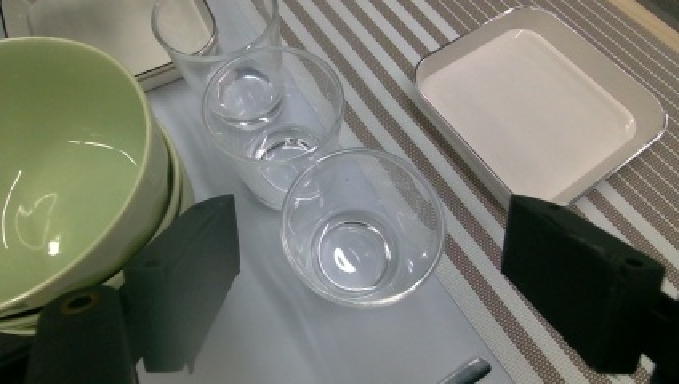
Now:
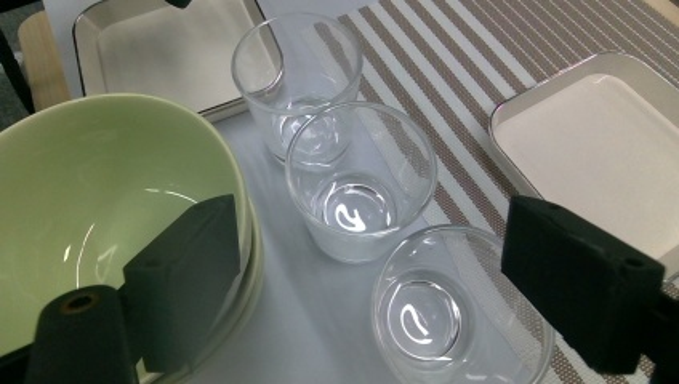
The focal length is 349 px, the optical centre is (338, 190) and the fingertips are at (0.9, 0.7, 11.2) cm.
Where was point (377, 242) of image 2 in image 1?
[304, 183]
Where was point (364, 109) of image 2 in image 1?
[287, 56]
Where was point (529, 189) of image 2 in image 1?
[456, 138]
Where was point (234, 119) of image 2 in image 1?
[172, 85]
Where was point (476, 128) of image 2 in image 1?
[404, 81]
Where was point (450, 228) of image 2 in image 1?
[361, 149]
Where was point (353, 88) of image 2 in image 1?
[272, 32]
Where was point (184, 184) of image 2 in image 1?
[107, 135]
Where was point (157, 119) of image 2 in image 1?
[72, 64]
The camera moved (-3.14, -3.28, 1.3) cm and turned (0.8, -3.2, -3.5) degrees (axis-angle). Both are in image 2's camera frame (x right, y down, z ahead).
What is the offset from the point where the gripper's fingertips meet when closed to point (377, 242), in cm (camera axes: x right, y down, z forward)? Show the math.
Same point in image 1: (304, 183)
Lens distortion: small
Corrected for the turn = (304, 183) rotated by (-0.8, 3.2, 3.5) degrees = (324, 186)
Disparity in y = 186 − 242 = -56 px
Pixels from centre = 186 − 190 = -4 px
Depth = (focal length × move down − pixels from centre × move ahead) / disparity = (349 × (-3.28) − (-4) × 1.3) / (-56) = (-1144.72 − (-5.2)) / (-56) = -1139.52 / (-56) = 20.3 cm
Right of the camera = (x − centre x) × depth / focal length = (377 − 338) × 20.3 / 349 = 2.3 cm
Down from the camera = (y − centre y) × depth / focal length = (242 − 190) × 20.3 / 349 = 3.0 cm
Offset = (right, down, depth) − fingertips = (2.3, 3.0, 20.3) − (0.9, 0.7, 11.2) = (1.4, 2.3, 9.1) cm
Would closing now pinch that exact spot? no
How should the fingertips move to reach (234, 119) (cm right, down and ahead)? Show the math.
Same point in image 1: (172, 85)
Lens distortion: small
Corrected for the turn = (172, 85) rotated by (-0.8, 3.2, 3.5) degrees = (202, 84)
Disparity in y = 84 − 119 = -35 px
Pixels from centre = 84 − 190 = -106 px
Depth = (focal length × move down − pixels from centre × move ahead) / disparity = (349 × (-3.28) − (-106) × 1.3) / (-35) = (-1144.72 − (-137.8)) / (-35) = -1006.92 / (-35) = 28.8 cm
Right of the camera = (x − centre x) × depth / focal length = (234 − 338) × 28.8 / 349 = -8.6 cm
Down from the camera = (y − centre y) × depth / focal length = (119 − 190) × 28.8 / 349 = -5.9 cm
Offset = (right, down, depth) − fingertips = (-8.6, -5.9, 28.8) − (0.9, 0.7, 11.2) = (-9.5, -6.6, 17.6) cm
Would closing now pinch that exact spot? no
